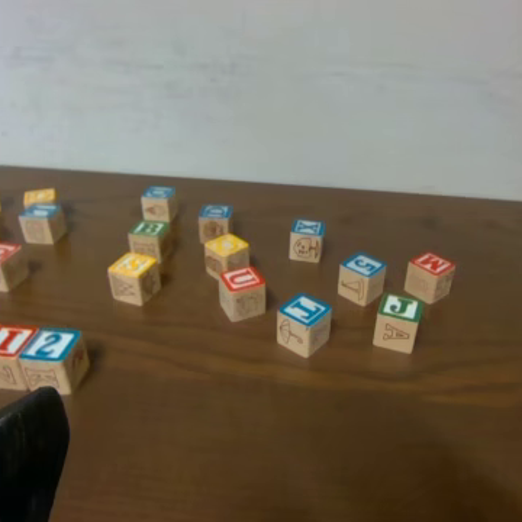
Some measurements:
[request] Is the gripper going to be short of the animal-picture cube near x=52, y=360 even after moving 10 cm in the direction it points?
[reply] Yes.
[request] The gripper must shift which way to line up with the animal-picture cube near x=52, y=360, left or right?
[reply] The answer is left.
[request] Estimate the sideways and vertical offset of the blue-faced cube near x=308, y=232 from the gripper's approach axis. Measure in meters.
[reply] It's 0.007 m right and 0.092 m down in the gripper's frame.
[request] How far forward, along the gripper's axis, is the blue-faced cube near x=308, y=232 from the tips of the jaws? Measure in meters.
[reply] That'd be 0.346 m.
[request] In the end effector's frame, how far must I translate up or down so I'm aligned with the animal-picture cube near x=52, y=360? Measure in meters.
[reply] Move 0.108 m down.
